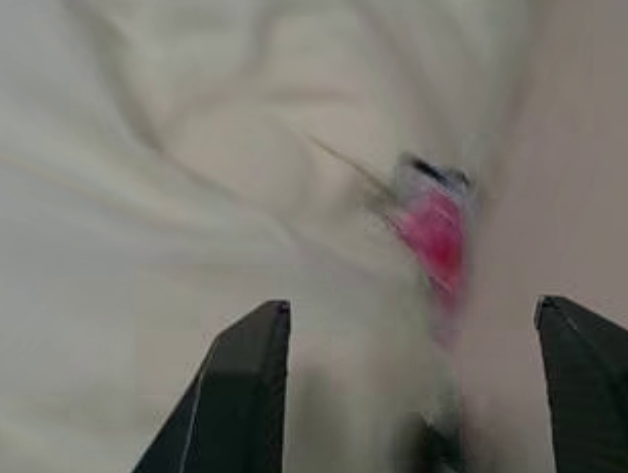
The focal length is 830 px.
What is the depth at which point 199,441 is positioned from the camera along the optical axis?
0.081 m

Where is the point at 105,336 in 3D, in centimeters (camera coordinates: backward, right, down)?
(-16.4, -4.1, 2.0)

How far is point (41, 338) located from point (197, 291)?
3.2cm

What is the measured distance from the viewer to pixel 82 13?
0.634 ft

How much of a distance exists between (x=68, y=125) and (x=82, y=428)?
0.064 metres

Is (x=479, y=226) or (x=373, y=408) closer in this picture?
(x=373, y=408)

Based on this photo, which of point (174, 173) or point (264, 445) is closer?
point (264, 445)

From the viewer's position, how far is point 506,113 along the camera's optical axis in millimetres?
249

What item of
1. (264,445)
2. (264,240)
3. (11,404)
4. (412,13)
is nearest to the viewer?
(264,445)

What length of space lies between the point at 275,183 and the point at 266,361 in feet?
0.378

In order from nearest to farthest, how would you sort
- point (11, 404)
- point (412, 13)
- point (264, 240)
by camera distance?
point (11, 404)
point (264, 240)
point (412, 13)

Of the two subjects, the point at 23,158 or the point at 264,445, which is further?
the point at 23,158

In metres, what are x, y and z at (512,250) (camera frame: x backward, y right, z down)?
(-0.244, 0.059, 0.004)

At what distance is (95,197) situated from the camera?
173 millimetres

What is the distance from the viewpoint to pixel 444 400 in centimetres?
20.0

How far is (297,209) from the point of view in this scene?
0.205 metres

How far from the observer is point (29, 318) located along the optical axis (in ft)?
0.525

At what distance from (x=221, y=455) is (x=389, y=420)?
11.1 centimetres

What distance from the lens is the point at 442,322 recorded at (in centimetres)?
21.9

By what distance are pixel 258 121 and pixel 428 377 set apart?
77mm

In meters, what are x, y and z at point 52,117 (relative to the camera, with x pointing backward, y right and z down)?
(-0.178, -0.056, -0.026)

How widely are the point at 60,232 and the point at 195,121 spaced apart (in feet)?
0.165

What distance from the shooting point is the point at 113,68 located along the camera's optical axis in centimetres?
19.0
